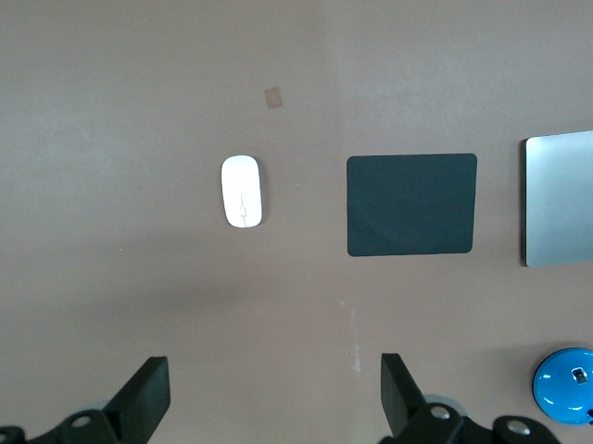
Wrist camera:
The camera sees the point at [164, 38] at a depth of 20.7 in.
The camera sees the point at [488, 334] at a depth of 24.4 in.
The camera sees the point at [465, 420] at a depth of 4.1 in.
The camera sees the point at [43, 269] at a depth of 23.3 in.
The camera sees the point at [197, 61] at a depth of 21.0 in.
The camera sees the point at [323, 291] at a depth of 23.8 in.
